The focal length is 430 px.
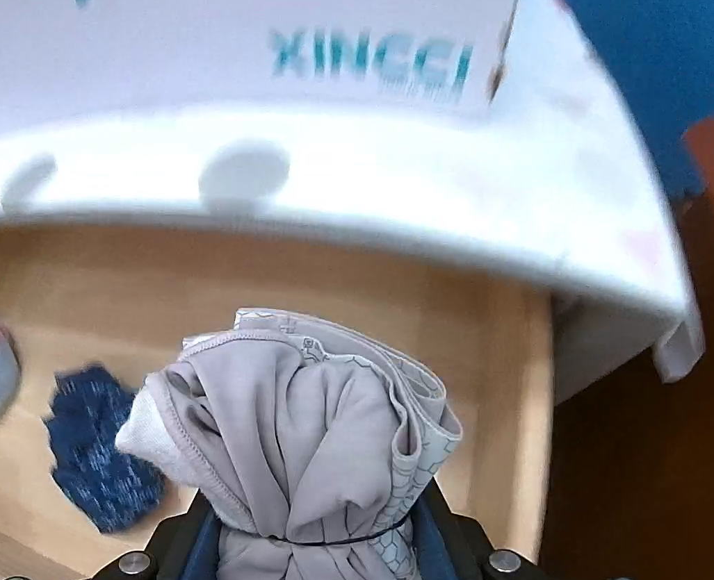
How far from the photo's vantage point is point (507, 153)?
148 millimetres

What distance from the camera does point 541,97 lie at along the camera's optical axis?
17.2 centimetres

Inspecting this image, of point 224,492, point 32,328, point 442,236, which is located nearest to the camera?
point 224,492

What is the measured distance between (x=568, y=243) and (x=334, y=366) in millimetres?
94

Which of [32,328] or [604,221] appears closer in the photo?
[604,221]

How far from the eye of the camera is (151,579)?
58mm

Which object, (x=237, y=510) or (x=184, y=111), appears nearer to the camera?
(x=237, y=510)

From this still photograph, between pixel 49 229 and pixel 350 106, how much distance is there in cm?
29.8

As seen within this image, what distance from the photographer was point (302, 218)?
0.132 m

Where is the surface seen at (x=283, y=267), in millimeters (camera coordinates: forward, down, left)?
(280, -16, 48)

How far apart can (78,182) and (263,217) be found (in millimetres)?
79

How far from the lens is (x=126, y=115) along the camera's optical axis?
15.7 cm

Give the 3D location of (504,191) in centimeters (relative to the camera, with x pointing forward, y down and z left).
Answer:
(13.8, -3.5, -5.0)

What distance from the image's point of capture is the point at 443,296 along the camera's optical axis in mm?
271

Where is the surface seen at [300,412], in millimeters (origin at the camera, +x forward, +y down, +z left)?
(81, 24, 11)

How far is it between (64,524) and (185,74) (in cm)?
25.8

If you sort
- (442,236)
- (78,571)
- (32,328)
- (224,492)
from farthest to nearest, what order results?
(32,328) > (78,571) > (442,236) > (224,492)

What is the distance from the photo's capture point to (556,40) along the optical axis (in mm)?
214

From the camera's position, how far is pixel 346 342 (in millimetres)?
92

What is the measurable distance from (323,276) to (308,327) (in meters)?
0.185

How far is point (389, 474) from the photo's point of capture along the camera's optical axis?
3.14 inches

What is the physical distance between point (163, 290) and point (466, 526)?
251 mm

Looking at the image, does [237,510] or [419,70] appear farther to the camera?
[419,70]
